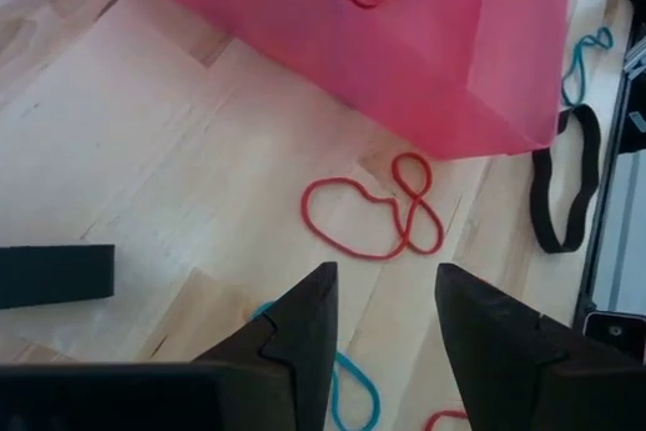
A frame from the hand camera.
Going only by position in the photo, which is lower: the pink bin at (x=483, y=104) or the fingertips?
The fingertips.

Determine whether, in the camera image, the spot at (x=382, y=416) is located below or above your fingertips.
Below.

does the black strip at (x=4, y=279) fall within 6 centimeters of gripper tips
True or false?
false

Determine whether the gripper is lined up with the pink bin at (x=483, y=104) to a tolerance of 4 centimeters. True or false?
false

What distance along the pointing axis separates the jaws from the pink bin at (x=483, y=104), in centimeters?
9.9 centimeters forward.

